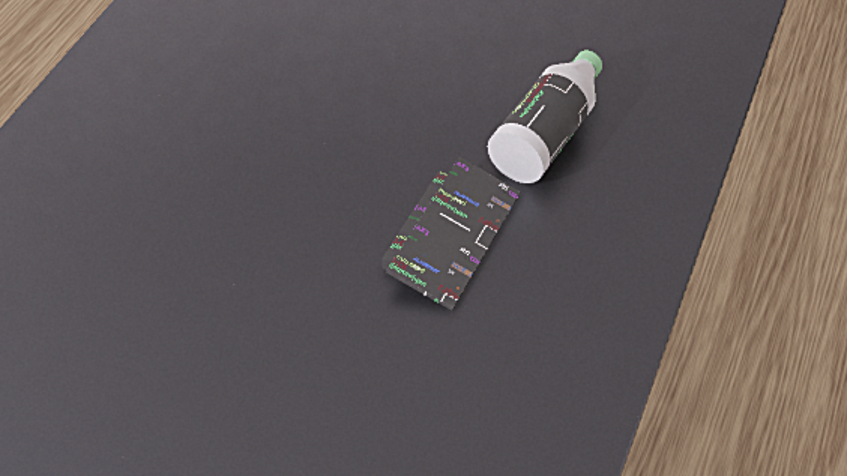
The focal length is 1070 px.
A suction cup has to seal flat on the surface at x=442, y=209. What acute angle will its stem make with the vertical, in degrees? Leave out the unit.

18

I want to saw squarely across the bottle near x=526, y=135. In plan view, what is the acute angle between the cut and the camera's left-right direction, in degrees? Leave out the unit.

35

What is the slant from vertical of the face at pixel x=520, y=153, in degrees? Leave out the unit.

0

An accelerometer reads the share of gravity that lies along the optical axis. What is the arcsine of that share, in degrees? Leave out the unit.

50

